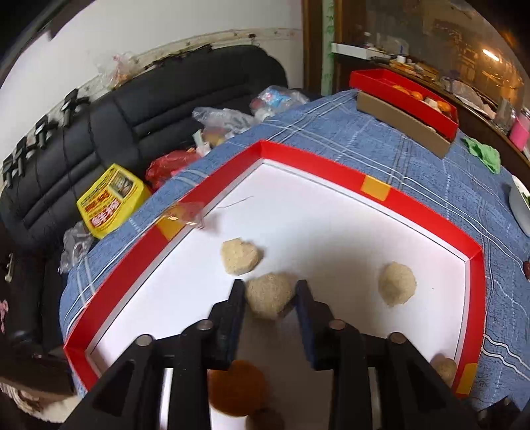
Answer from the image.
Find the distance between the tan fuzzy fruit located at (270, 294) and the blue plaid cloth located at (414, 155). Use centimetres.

29.6

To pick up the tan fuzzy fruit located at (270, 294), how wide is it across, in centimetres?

2.6

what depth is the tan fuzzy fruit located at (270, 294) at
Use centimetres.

10.8

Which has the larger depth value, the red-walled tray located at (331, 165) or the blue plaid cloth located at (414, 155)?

blue plaid cloth

